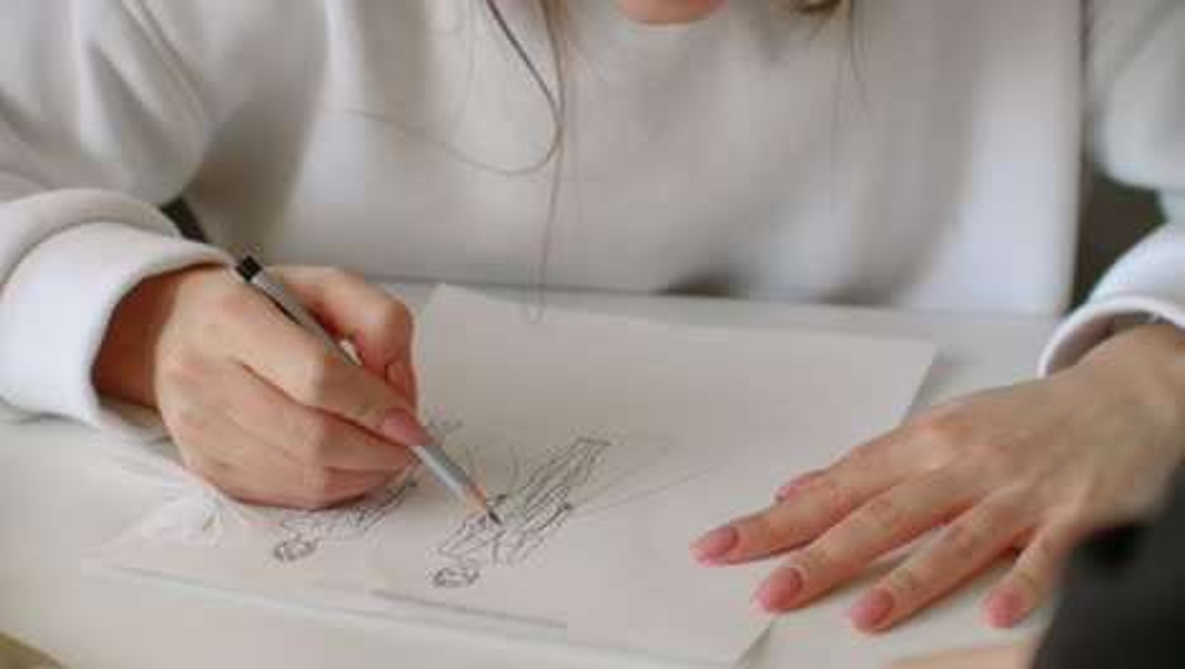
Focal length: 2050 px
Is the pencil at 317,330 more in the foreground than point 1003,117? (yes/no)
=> yes
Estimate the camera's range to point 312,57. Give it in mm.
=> About 971 mm.
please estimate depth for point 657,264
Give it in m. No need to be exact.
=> I'd say 1.01 m.
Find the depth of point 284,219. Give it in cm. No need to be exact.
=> The depth is 102 cm.
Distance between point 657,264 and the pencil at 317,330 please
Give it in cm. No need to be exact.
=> Around 28 cm.
